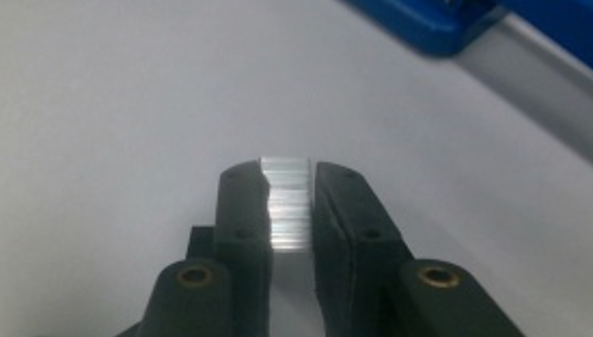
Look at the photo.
[request] What's the distance to the spot at (298, 128) from the camera position?
1) 20 centimeters 2) 14 centimeters
[reply] 2) 14 centimeters
[request] Is the spot at (311, 193) farther from the camera than the spot at (119, 109)?
1) Yes 2) No
[reply] 2) No
[request] What is the distance between the camera and the spot at (57, 117)?
1) 14 centimeters 2) 7 centimeters 3) 59 centimeters 4) 28 centimeters
[reply] 1) 14 centimeters
[request] I'd like the distance from the camera to the spot at (54, 201).
1) 22 centimeters 2) 7 centimeters 3) 12 centimeters 4) 4 centimeters
[reply] 3) 12 centimeters
[request] What distance separates the spot at (477, 230) from the camera?
1) 13 centimeters 2) 7 centimeters 3) 25 centimeters 4) 50 centimeters
[reply] 1) 13 centimeters
[request] What is the depth value of the spot at (389, 176)?
1) 13 centimeters 2) 9 centimeters 3) 21 centimeters
[reply] 1) 13 centimeters
